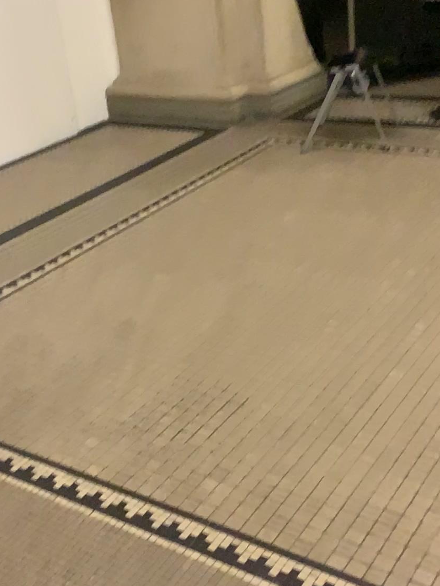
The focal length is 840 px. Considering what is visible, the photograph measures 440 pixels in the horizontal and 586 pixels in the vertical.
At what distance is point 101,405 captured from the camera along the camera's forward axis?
2500 mm

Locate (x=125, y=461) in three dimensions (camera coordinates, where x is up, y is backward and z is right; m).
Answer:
(-0.45, -2.24, -0.25)

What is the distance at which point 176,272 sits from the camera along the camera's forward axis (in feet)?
11.0

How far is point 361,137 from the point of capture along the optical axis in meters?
4.76

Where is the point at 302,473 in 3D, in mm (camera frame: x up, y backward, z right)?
(-457, -2127, 210)

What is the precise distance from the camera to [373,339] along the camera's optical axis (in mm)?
2702

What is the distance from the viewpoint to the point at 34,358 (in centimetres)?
281

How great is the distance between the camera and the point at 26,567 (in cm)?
191

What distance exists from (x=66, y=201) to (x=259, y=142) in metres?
1.28

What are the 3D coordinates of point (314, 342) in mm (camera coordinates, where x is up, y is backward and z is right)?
(-162, -2717, 306)

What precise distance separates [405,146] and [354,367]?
2315 millimetres

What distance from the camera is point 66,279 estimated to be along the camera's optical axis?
133 inches

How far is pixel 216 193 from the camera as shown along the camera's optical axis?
4.17 m

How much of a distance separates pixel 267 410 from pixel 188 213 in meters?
1.73

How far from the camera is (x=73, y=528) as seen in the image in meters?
2.03
